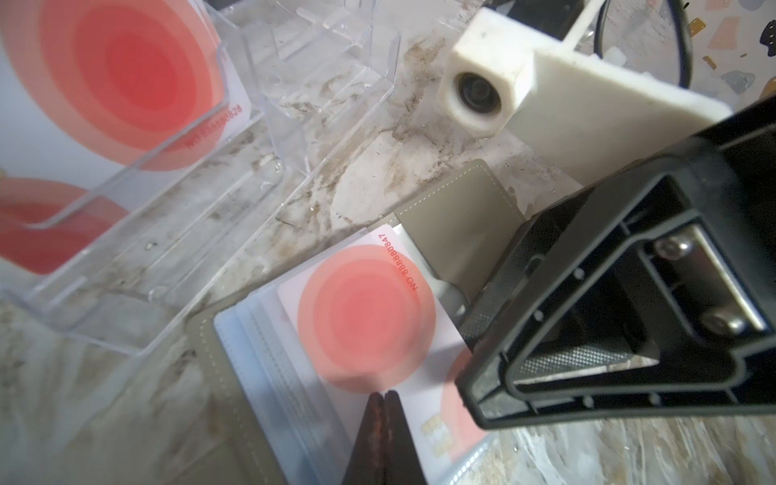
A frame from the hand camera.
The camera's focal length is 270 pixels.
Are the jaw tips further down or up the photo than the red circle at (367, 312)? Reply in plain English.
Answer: The jaw tips are further down in the photo.
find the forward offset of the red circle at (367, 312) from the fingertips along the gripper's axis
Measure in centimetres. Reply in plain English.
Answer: The approach-axis offset between the TCP and the red circle at (367, 312) is 2 centimetres.
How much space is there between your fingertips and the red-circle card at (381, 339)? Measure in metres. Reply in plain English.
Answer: The red-circle card at (381, 339) lies roughly 0.02 metres from the fingertips.
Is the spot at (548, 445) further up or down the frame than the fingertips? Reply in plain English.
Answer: The spot at (548, 445) is further down in the frame.
